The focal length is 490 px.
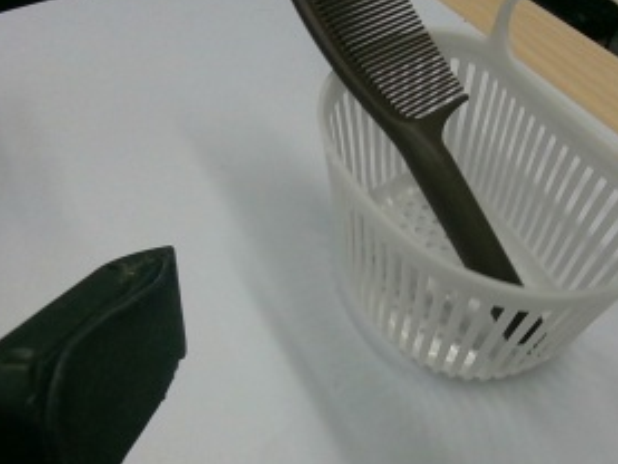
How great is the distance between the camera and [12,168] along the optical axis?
0.32 metres

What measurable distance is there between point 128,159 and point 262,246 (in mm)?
113

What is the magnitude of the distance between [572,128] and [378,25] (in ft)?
0.28

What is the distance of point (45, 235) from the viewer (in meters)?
0.29

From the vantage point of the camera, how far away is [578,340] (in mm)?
214

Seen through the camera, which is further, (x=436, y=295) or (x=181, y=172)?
(x=181, y=172)

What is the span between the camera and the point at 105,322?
0.07 metres

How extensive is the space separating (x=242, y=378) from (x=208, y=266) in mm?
65

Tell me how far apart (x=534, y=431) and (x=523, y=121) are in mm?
133

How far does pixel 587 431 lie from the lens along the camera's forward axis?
7.48 inches

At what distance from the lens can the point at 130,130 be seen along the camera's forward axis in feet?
1.09

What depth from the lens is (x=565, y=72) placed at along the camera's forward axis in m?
0.34

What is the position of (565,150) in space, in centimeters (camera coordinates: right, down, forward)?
(10.5, -3.4, 18.8)

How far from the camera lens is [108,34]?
1.319 ft

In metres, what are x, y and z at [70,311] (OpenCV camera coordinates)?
(-0.032, 0.011, 0.070)

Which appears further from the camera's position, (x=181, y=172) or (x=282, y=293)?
(x=181, y=172)

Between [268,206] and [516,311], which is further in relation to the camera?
[268,206]

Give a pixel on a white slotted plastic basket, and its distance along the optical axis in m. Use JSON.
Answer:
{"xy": [581, 208], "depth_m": 0.184}

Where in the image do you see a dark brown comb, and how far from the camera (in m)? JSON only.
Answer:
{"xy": [416, 112], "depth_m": 0.185}
